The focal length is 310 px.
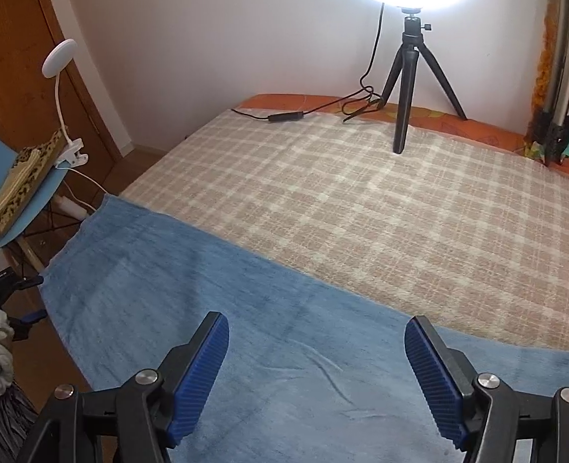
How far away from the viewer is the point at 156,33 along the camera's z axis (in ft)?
2.478

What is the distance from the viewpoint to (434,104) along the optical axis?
473 millimetres

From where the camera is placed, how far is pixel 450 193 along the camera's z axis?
1.113 feet

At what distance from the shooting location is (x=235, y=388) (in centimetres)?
24.7

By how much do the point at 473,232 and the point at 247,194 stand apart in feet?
0.988

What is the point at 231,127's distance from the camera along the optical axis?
0.610 meters

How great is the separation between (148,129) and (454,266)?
1.338 meters

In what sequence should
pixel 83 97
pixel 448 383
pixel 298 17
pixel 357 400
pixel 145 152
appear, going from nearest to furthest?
pixel 448 383
pixel 357 400
pixel 298 17
pixel 83 97
pixel 145 152

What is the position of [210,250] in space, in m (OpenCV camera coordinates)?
(-0.091, 0.023, 0.372)

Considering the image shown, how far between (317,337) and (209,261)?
162 mm

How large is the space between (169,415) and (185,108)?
1.061 m

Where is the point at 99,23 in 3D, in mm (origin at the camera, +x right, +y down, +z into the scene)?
(-749, -799, 841)

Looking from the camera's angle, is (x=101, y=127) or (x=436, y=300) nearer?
(x=436, y=300)

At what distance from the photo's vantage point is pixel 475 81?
39.2 centimetres

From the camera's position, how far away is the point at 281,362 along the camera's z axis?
0.832 feet

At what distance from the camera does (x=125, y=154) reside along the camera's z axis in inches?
57.18

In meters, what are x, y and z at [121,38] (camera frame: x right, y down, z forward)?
(-0.614, -0.694, 0.854)

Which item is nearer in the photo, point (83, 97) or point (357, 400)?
point (357, 400)

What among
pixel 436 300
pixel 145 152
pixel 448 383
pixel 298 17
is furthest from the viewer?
pixel 145 152

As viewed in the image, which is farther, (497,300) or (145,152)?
(145,152)

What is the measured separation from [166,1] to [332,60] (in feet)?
1.719

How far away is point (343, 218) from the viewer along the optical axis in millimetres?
361

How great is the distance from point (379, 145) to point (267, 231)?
215mm
